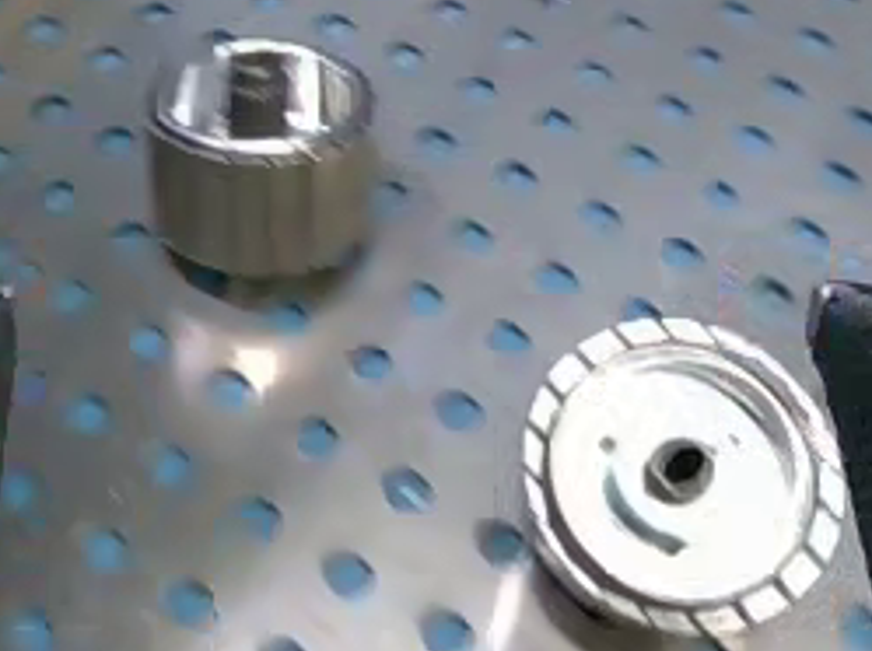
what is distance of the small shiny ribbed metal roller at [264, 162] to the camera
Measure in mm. Estimated at 203 millimeters.
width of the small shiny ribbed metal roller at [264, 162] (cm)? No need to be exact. Looks like 3 centimeters.
